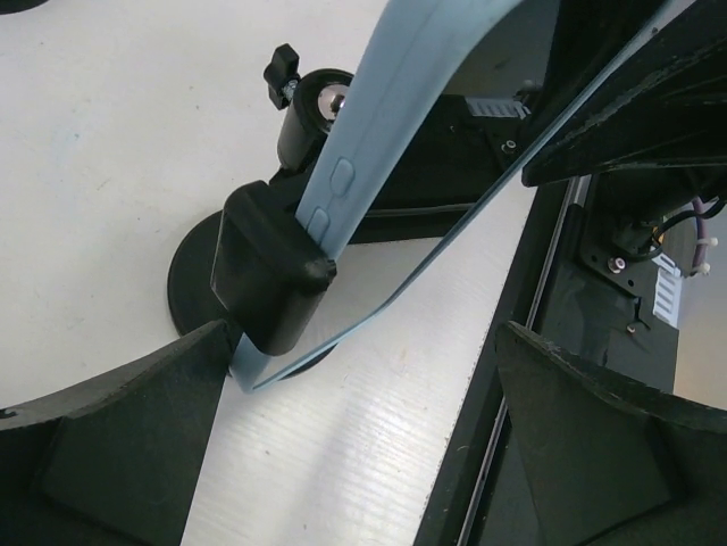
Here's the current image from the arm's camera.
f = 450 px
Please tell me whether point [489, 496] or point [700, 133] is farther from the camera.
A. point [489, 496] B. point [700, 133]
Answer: A
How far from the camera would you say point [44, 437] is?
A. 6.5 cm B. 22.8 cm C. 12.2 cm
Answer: A
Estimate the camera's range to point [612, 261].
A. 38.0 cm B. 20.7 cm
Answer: A
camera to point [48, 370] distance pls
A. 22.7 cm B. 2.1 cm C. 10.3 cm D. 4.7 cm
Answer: A
